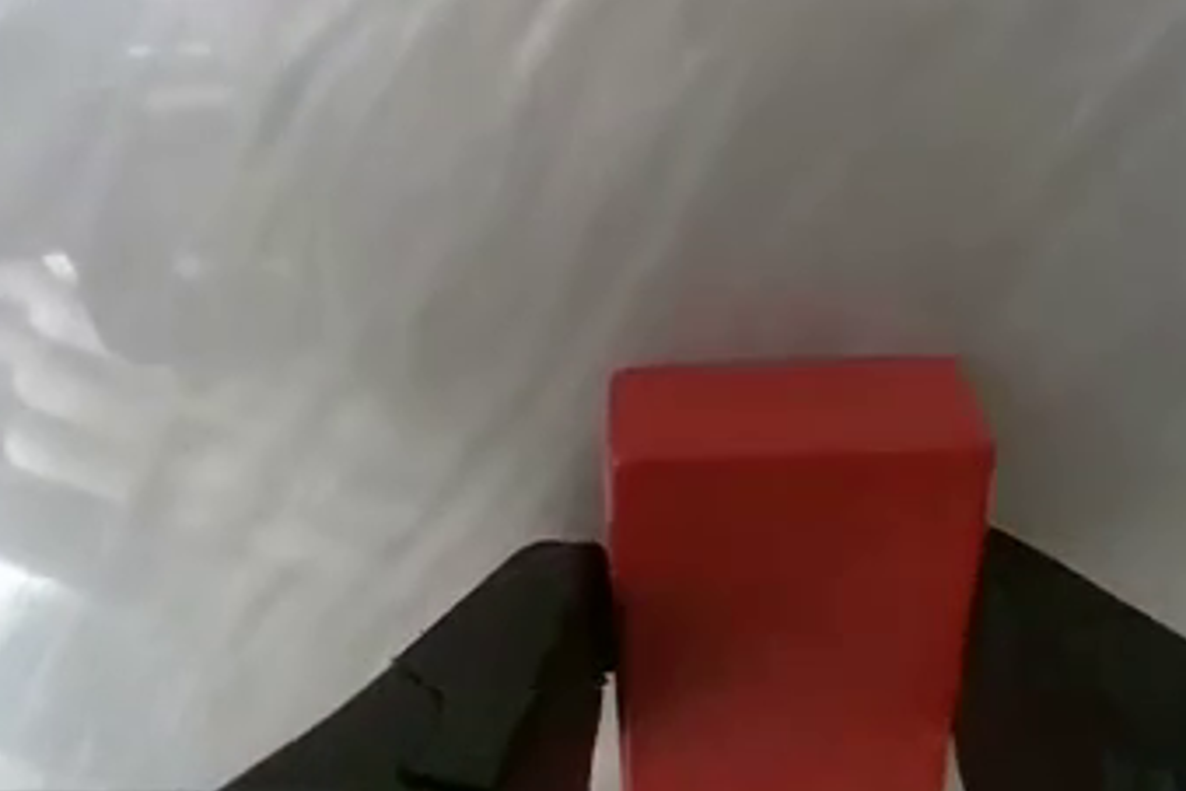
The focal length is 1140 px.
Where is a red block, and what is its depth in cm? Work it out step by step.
Location: (802, 470)
Endpoints: (620, 656), (960, 656)
Size in pixels = 960 - 620 = 340 px
Actual size ~ 2.7 cm
Distance from the camera = focal length * actual size / size in pixels = 1140 * 2.7 / 340 = 9.1 cm
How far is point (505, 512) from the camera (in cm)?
9.8
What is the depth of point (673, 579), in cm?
8.9
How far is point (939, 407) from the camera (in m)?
0.088
